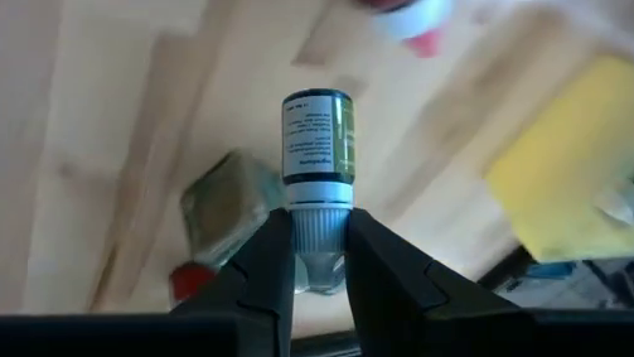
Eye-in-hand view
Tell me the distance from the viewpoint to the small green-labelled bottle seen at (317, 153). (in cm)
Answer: Looks like 10.2cm.
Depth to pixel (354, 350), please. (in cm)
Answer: I'd say 45.4cm.
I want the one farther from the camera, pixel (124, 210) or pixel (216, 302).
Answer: My answer is pixel (124, 210).
